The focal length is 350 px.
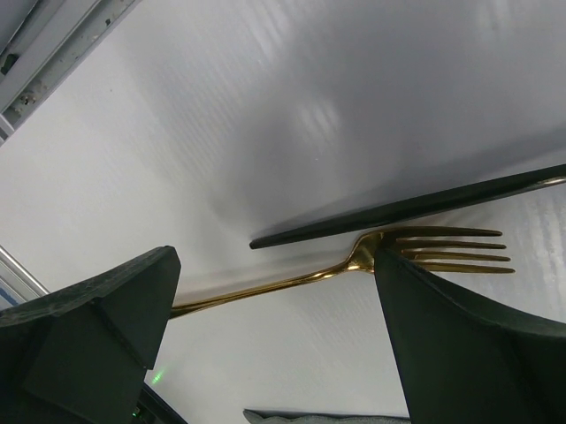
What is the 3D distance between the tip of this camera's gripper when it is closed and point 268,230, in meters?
0.02

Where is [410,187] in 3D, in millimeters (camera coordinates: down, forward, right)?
(-10, 130, 47)

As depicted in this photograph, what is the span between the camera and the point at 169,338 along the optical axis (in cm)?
26.2

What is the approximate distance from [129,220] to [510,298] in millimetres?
194

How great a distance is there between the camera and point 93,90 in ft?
0.51

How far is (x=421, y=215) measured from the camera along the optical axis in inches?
5.11

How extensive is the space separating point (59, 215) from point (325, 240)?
0.573 feet

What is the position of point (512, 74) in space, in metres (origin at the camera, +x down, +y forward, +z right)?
(-0.041, 0.101, 0.066)

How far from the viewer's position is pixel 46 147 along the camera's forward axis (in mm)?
187

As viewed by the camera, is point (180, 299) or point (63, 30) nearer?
point (63, 30)

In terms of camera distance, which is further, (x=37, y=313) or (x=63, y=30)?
(x=63, y=30)

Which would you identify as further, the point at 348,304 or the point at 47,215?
the point at 47,215

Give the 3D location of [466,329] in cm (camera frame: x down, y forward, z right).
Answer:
(2.5, 7.4, 3.9)

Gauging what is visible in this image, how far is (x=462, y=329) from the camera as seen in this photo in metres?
0.08

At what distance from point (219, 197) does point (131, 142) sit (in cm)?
5.0

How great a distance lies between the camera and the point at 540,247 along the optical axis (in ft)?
0.41

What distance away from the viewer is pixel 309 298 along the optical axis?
183mm

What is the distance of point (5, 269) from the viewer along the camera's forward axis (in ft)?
0.94

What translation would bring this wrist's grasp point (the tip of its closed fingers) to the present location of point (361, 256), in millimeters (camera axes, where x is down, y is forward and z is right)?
(2, 6, 38)

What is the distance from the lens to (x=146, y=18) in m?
0.13

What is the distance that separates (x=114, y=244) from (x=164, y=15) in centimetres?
14.4

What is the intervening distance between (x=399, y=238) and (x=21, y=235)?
26.4cm

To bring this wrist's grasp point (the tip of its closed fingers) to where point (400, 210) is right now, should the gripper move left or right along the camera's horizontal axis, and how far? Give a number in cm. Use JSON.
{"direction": "right", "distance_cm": 4.8}

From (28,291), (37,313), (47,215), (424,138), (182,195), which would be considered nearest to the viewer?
(37,313)

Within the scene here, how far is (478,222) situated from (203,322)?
179 millimetres

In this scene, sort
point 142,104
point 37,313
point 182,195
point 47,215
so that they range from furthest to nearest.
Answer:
point 47,215 > point 182,195 > point 142,104 > point 37,313

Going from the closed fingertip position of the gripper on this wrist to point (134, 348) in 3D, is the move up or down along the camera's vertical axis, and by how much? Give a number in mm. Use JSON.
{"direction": "down", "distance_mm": 27}
